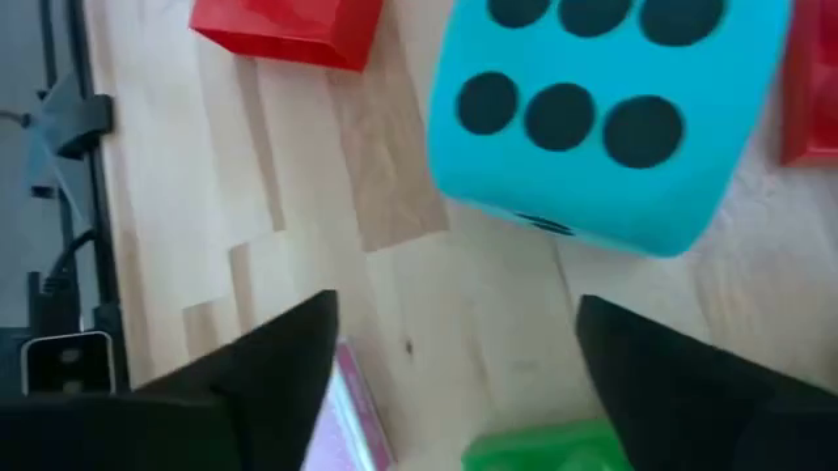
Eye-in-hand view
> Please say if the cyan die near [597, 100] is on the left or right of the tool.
Right.
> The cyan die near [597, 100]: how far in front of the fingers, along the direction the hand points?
1.0 cm.
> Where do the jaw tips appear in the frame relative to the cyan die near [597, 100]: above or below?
Below.
